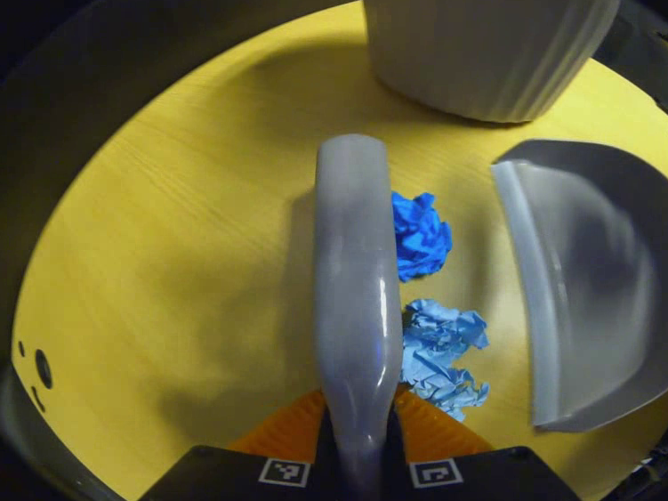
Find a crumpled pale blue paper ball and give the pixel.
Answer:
[443,355]

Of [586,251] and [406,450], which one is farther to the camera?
[586,251]

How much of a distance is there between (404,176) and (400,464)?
7.14 inches

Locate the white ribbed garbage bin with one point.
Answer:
[487, 26]

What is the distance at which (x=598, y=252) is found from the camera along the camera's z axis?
0.145 m

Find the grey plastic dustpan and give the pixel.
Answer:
[612,284]

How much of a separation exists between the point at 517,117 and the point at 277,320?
0.810 feet

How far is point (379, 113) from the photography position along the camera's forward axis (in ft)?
0.667

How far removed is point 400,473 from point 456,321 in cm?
8.8

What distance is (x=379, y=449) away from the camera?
86 millimetres

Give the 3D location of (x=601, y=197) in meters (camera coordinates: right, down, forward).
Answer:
(0.224, -0.056, 0.157)

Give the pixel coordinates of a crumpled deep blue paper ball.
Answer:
(421, 235)

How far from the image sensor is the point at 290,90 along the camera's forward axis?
223 mm

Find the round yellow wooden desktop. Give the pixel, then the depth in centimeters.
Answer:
(176, 248), 18.3 centimeters

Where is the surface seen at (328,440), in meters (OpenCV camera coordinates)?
(-0.004, 0.083, 0.087)

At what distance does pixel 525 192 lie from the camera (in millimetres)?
168

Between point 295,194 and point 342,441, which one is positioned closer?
point 342,441

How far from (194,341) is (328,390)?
0.110 meters

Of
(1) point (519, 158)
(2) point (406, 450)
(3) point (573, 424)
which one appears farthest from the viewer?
(1) point (519, 158)

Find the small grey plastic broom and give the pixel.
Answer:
(354,293)

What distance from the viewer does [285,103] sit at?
216mm

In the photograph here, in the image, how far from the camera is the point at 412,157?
187 millimetres

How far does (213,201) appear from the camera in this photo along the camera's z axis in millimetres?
191
